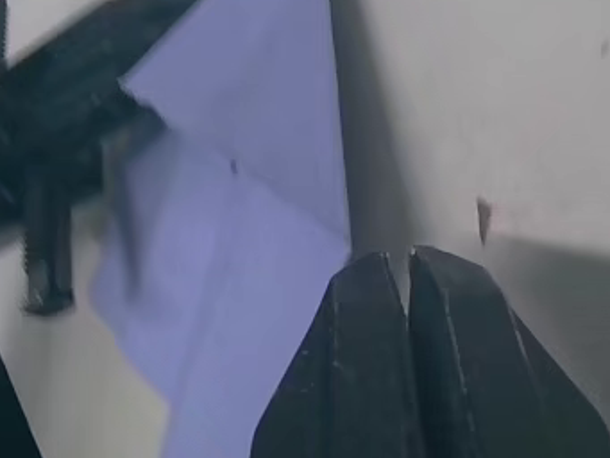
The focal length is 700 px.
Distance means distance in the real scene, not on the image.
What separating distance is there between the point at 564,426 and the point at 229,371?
0.361ft

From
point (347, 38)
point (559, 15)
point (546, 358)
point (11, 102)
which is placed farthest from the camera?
point (11, 102)

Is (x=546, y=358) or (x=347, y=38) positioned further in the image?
(x=347, y=38)

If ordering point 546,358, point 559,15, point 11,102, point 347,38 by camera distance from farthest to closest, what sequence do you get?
point 11,102 → point 347,38 → point 559,15 → point 546,358

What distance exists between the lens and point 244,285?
16.1 centimetres

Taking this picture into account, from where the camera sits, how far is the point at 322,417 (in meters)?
0.065

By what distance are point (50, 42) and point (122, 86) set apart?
1.00 inches

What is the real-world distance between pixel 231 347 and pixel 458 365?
10.4cm

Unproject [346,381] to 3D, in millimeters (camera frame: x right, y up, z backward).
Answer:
(4, -14, -67)

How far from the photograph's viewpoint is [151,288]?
0.212 meters

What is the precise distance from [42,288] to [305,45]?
109 millimetres

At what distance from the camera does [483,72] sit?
0.363ft

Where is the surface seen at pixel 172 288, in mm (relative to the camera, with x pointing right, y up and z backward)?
(-37, -16, -199)

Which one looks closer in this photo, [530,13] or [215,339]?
[530,13]

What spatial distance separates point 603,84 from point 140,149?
0.534 ft

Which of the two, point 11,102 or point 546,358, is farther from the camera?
point 11,102

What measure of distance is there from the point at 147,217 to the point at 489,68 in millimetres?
135

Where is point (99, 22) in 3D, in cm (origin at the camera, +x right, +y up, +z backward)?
(-5.6, 5.6, -19.1)

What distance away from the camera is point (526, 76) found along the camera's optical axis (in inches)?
4.08

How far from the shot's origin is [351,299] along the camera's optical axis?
7.9cm

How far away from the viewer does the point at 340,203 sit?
0.435 ft

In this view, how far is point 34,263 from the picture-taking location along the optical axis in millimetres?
205

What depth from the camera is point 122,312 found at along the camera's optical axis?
8.96 inches
